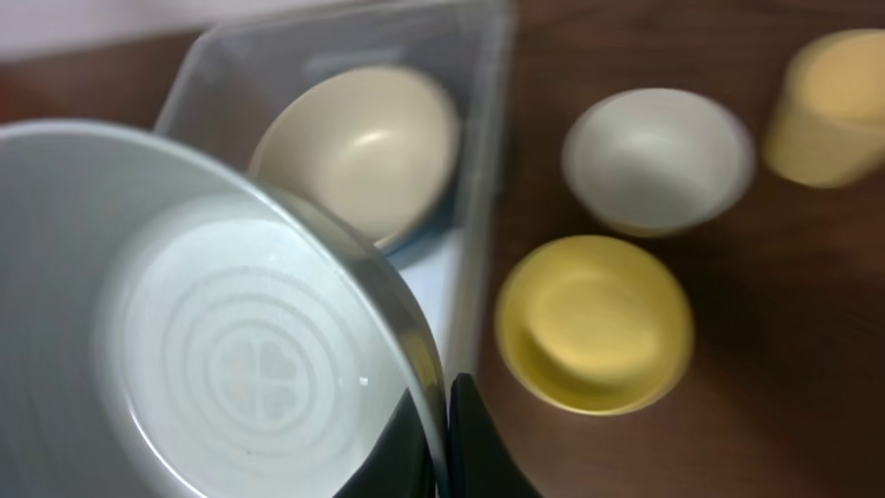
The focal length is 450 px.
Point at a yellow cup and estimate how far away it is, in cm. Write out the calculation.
Position in the image: (824, 147)
Opposite edges: (824, 38), (824, 187)
Span in pixels = 187 - 38 = 149 px
Physical span ≈ 10.3 cm
Depth = focal length × physical span / span in pixels = 450 × 10.3 / 149 = 31.1 cm
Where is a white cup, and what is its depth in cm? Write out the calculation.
Position in the image: (658, 147)
Opposite edges: (658, 89), (658, 234)
Span in pixels = 234 - 89 = 145 px
Physical span ≈ 11.2 cm
Depth = focal length × physical span / span in pixels = 450 × 11.2 / 145 = 34.8 cm
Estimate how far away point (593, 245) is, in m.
0.333
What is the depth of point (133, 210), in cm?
12.1
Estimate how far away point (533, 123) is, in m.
0.417
